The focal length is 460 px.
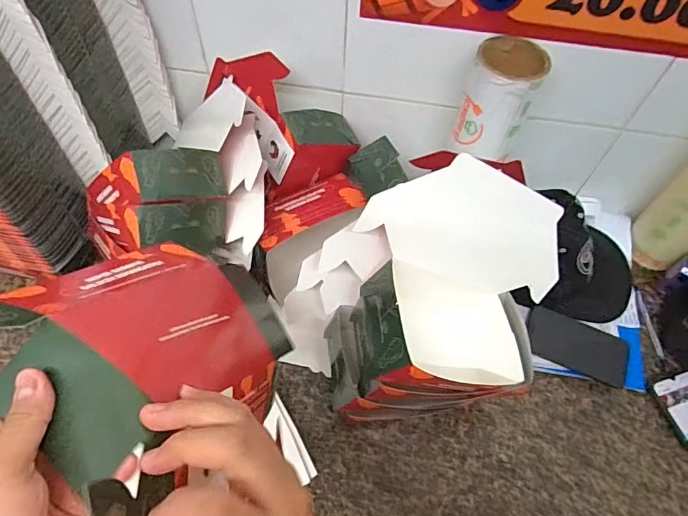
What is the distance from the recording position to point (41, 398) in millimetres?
266

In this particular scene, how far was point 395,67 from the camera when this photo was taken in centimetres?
62.9

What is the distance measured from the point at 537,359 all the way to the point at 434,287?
225mm

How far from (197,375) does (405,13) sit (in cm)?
47.5

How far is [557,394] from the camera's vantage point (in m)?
0.639

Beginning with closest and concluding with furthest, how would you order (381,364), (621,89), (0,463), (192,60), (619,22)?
1. (0,463)
2. (381,364)
3. (619,22)
4. (621,89)
5. (192,60)

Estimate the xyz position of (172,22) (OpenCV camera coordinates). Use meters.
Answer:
(-0.230, -0.316, 0.614)

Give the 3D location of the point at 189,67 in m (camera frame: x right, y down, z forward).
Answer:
(-0.225, -0.277, 0.663)

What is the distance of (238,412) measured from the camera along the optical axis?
0.266 meters

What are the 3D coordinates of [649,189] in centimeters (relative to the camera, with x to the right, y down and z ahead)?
(46.7, -10.4, 69.7)

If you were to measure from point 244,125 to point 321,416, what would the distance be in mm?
403

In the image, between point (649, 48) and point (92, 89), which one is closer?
point (649, 48)

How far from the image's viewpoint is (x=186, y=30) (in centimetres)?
62.3

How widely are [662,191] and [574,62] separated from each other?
25.8cm

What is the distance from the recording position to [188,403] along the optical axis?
0.854 ft

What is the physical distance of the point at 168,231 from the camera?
0.544 m

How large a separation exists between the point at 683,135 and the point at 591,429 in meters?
0.414

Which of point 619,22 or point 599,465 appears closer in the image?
point 619,22

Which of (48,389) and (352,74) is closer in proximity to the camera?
(48,389)

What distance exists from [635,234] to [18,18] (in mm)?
880

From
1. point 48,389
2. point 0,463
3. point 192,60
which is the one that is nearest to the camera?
point 0,463

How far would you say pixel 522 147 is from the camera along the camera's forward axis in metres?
0.694

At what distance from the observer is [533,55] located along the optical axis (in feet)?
1.770
